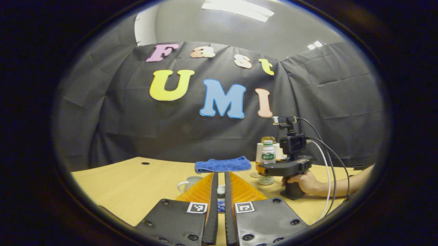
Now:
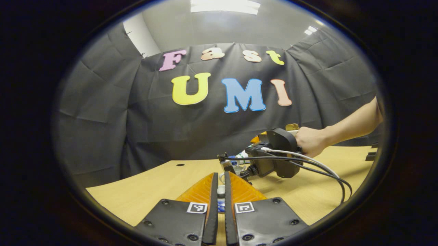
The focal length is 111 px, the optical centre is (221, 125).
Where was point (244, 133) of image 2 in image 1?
[216, 140]
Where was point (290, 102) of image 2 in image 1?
[270, 114]
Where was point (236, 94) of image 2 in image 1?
[216, 97]
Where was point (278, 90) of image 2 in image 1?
[261, 100]
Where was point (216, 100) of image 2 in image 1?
[193, 100]
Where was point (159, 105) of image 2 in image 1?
[136, 97]
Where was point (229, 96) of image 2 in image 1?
[208, 98]
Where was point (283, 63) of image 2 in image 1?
[273, 73]
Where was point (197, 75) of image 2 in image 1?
[180, 71]
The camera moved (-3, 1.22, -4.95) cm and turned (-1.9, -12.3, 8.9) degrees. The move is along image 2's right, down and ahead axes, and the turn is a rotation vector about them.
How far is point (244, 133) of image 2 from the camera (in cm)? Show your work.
Match in image 1: (216, 140)
Lens distortion: small
With the camera's turn undone = (216, 140) rotated by (1.9, 12.3, -8.9) degrees = (242, 135)
Parallax in x = 242 - 244 = -2 px, too small to triangulate
Estimated depth ~ 83.2 cm
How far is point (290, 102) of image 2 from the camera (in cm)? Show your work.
Match in image 1: (270, 114)
Lens distortion: too large to triangulate
Estimated depth ~ 86.1 cm
